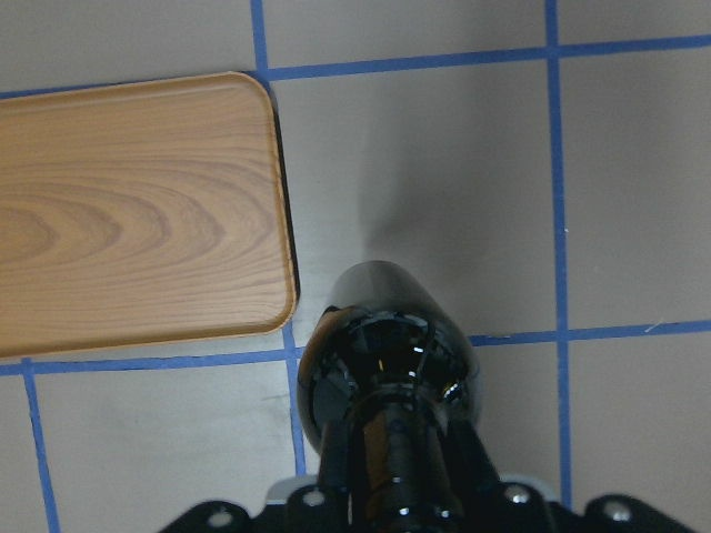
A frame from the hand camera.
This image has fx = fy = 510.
Please tell me the depth of point (260,364) as seen from the camera. -> 462 millimeters, roughly.
Please tell me the depth of point (63,46) as seen from the camera. -> 433 millimeters, roughly.
Please tell me the depth of point (567,401) as seen from the camera. -> 460 millimeters, roughly.
Please tell me the depth of point (594,289) as seen from the camera. -> 447 millimeters, roughly.
Please tell me the depth of point (78,458) as seen from the camera. -> 478 millimeters, roughly.
Please tell me the depth of point (569,476) as seen from the camera. -> 469 millimeters, roughly.
